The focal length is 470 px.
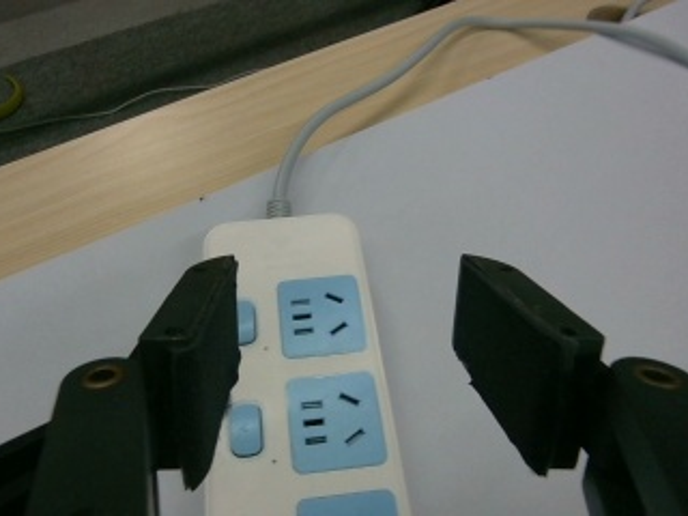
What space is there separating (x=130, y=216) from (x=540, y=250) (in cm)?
23.3

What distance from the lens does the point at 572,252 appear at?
256mm

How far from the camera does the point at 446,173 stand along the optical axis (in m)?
0.27

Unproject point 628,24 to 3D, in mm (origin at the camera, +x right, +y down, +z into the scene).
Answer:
(210, -173, 360)

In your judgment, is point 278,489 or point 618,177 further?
point 618,177

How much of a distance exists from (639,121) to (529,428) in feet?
0.99

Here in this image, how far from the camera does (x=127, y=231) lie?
23.9 centimetres

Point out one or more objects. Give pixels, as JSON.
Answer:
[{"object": "switch buttons", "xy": [244, 321]}]

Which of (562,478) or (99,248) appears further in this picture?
(99,248)

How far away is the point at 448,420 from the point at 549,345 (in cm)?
14.4

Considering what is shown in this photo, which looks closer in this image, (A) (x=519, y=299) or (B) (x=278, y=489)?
(A) (x=519, y=299)

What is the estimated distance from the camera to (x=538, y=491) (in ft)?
0.65

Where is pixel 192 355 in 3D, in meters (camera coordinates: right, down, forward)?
(-0.023, 0.015, 0.069)

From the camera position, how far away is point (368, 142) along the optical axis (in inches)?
11.01

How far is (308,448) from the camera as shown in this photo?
167mm

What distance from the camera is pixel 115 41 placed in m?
1.34

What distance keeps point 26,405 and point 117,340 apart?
0.04 m

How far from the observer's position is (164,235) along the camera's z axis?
240mm
